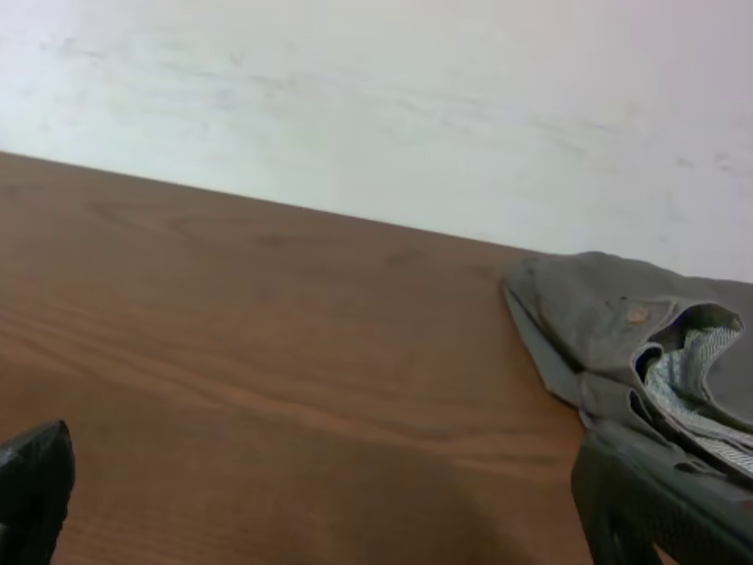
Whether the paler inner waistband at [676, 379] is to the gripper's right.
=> Yes
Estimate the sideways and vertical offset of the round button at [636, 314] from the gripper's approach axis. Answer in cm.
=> 21.4 cm right, 9.5 cm down
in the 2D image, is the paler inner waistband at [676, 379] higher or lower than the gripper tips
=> Higher
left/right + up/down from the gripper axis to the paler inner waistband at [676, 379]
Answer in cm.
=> 24.7 cm right, 13.9 cm down
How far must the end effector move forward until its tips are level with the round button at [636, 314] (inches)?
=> 9.3 in
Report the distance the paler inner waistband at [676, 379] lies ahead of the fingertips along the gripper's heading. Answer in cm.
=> 22.3 cm
